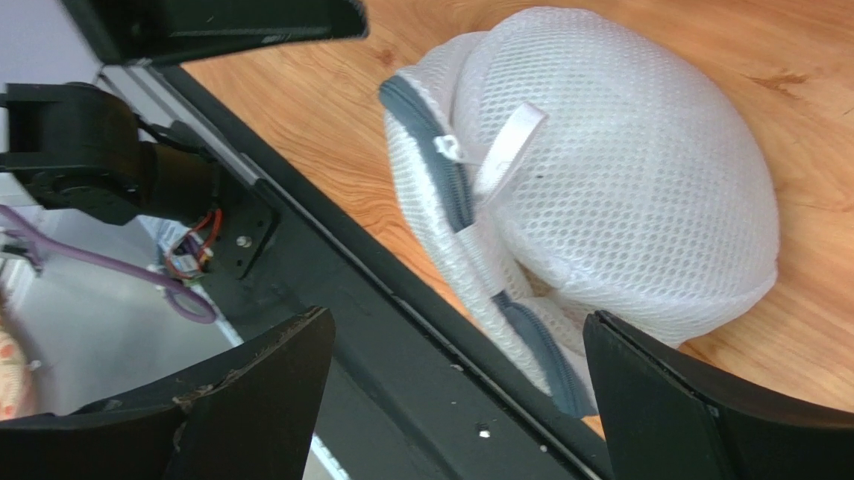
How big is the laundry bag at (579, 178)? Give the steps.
True size: about 16.2 cm
Opposite edges: (480, 32), (687, 338)
Apparent size = sqrt((687 - 480)^2 + (338 - 32)^2) = 369 px
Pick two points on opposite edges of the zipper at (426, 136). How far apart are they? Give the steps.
True size: about 5.9 cm
Opposite edges: (393, 77), (473, 218)
Apparent size = sqrt((473 - 393)^2 + (218 - 77)^2) = 162 px
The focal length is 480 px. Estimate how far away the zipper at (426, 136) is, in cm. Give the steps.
Distance from the camera = focal length * true size / apparent size = 480 * 5.9 / 162 = 17.5 cm
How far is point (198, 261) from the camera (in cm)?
44.8
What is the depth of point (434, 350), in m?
0.32
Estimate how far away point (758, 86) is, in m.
0.24
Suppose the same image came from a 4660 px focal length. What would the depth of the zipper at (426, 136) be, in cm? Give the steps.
Distance from the camera = focal length * true size / apparent size = 4660 * 5.9 / 162 = 169.7 cm
